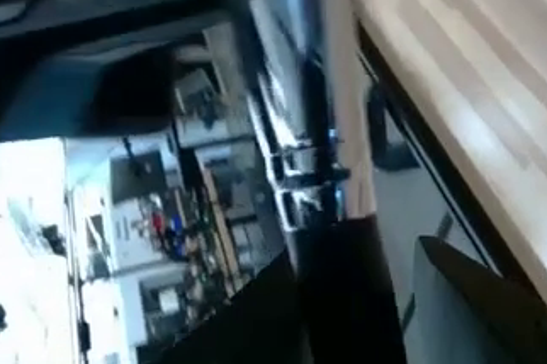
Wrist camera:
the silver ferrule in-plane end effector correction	left: 0.013 m, up: 0.041 m
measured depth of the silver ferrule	0.074 m
